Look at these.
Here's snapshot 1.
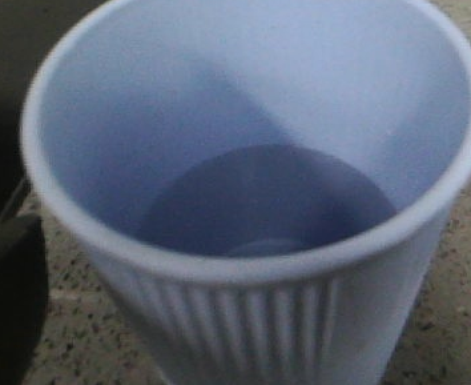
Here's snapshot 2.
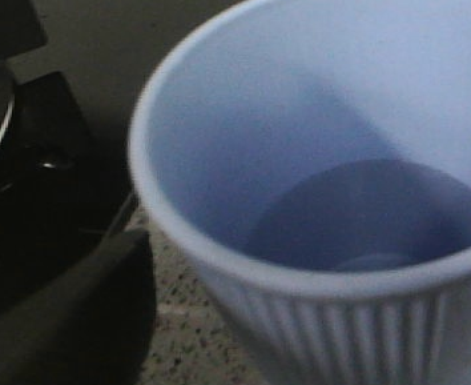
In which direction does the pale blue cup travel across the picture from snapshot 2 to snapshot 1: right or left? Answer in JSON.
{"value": "left"}
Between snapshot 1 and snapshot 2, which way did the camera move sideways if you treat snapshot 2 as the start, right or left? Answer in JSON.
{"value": "right"}
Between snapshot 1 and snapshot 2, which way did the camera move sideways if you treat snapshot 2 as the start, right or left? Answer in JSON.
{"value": "right"}
